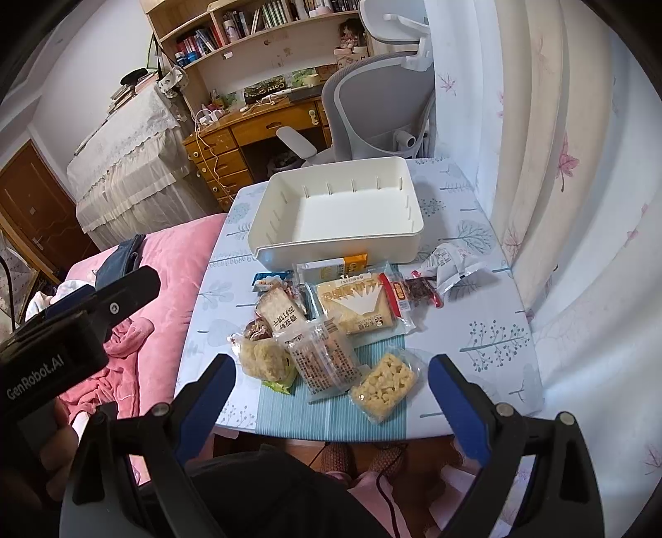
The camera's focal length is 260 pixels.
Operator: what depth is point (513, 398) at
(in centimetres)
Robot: The camera is 28.8 centimetres from point (513, 398).
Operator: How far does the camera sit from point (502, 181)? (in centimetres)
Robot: Roughly 34.6 centimetres.
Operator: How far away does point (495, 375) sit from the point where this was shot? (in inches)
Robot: The depth is 12.4 inches.
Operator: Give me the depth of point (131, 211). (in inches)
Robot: About 56.6 inches.
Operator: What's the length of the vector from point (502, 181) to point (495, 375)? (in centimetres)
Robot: It comes to 33.0 centimetres.
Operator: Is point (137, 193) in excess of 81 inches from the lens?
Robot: no
